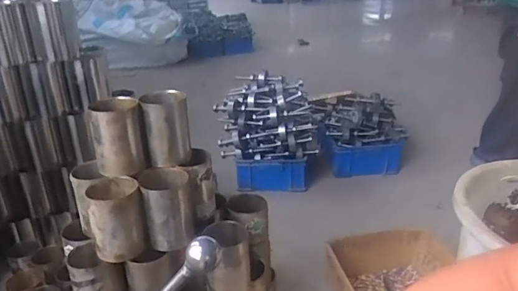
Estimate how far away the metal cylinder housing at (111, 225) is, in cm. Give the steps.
Edges: (110, 177), (125, 261)
Real size: about 16.0 cm
Size in the image = sqrt((125 - 110)^2 + (261 - 177)^2) = 85 px
Focal length: about 430 px
Distance from the camera = focal length * real size / size in the image = 430 * 16.0 / 85 = 80.9 cm
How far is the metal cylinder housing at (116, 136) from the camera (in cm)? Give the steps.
Edges: (116, 97), (116, 176)
Real size: about 15.5 cm
Size in the image = 176 - 97 = 79 px
Distance from the camera = focal length * real size / size in the image = 430 * 15.5 / 79 = 84.4 cm
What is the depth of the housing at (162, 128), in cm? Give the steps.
Edges: (161, 90), (176, 165)
Real size: about 15.1 cm
Size in the image = sqrt((176 - 161)^2 + (165 - 90)^2) = 76 px
Distance from the camera = focal length * real size / size in the image = 430 * 15.1 / 76 = 85.4 cm
